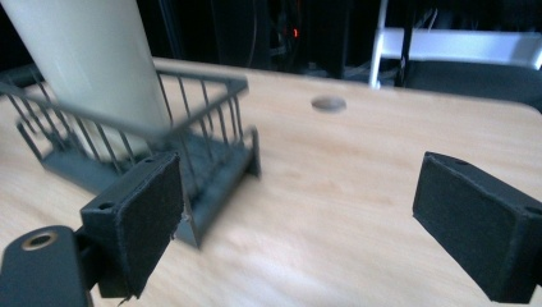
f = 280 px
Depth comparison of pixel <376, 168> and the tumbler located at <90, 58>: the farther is pixel <376, 168>.
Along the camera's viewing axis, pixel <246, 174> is two hundred eighty-five millimetres out.
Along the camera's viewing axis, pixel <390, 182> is two hundred sixty-two millimetres out.
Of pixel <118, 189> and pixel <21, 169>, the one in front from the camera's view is pixel <118, 189>.
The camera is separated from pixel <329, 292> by one hundred eighty-one millimetres.
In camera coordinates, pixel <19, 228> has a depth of two hundred forty-two millimetres.
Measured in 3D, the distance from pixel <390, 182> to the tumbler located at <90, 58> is two hundred sixty-seven millimetres.
